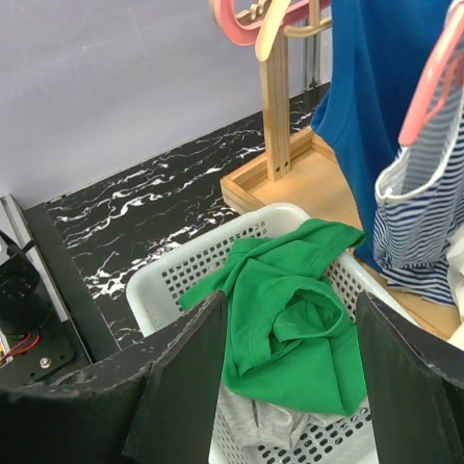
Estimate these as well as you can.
fingertips → the plain blue garment seen at (386, 33) (m) = 0.356
end effector approach distance the grey cloth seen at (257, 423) (m) = 0.065
fingertip-to-grey cloth lateral offset (m; count left as positive) = 0.038
